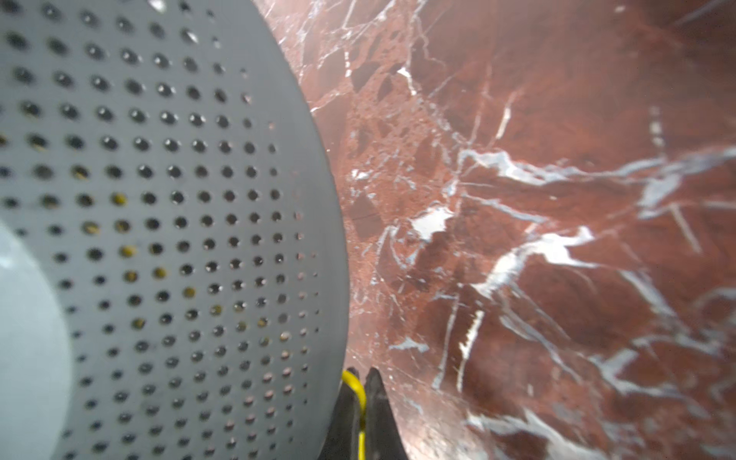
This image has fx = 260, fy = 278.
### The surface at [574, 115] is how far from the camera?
Roughly 9.8 centimeters.

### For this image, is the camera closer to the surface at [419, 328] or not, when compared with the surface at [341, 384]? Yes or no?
no

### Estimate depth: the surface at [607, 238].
The depth is 8.5 centimeters.

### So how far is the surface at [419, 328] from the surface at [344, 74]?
Somewhere around 19.4 centimeters.

